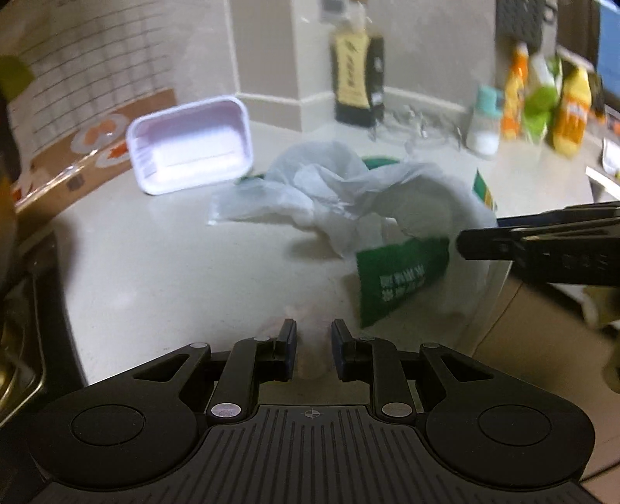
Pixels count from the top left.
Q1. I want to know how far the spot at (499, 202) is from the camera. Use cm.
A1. approx. 31.4 centimeters

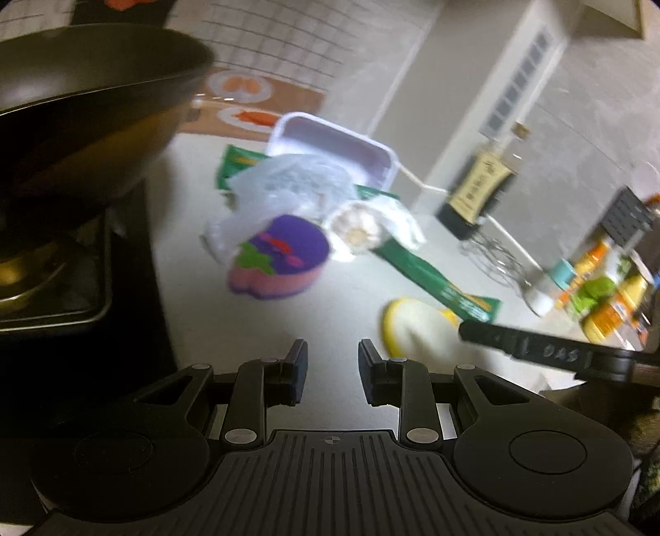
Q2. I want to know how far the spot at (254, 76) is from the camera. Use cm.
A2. approx. 43.0 centimeters

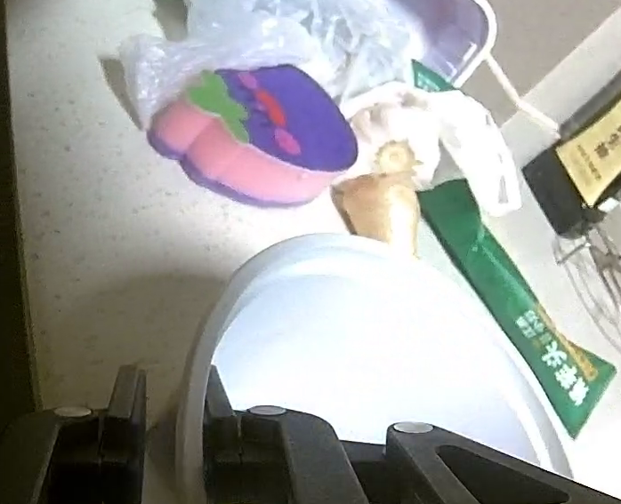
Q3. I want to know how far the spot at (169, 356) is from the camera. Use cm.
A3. approx. 22.3 centimeters

